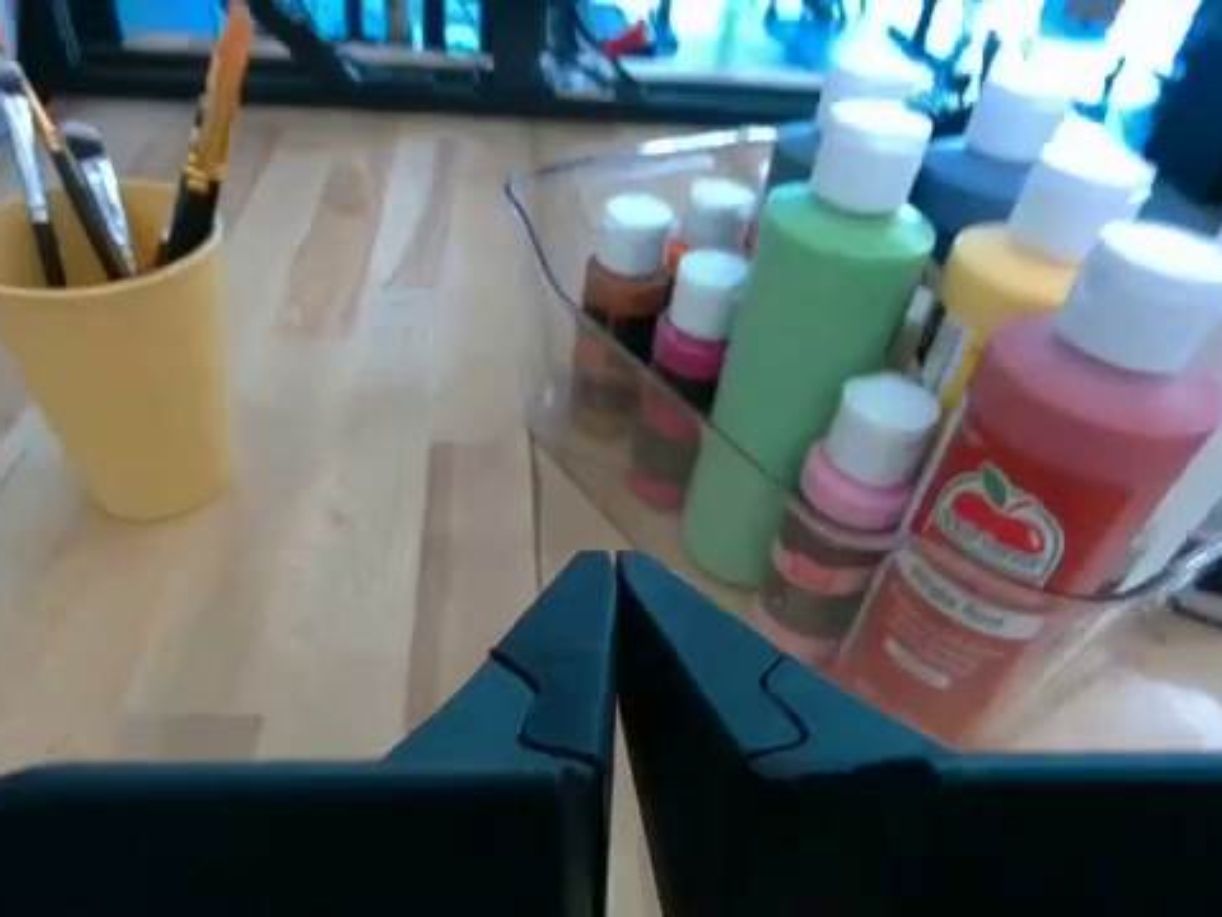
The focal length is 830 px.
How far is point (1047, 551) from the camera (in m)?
0.185
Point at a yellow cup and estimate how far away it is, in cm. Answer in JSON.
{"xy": [115, 345], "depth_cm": 25.8}
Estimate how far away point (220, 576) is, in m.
0.299
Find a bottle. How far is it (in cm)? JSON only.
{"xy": [846, 240], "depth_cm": 22.2}
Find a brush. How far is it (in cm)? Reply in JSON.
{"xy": [82, 138], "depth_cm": 28.6}
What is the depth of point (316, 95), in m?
0.660
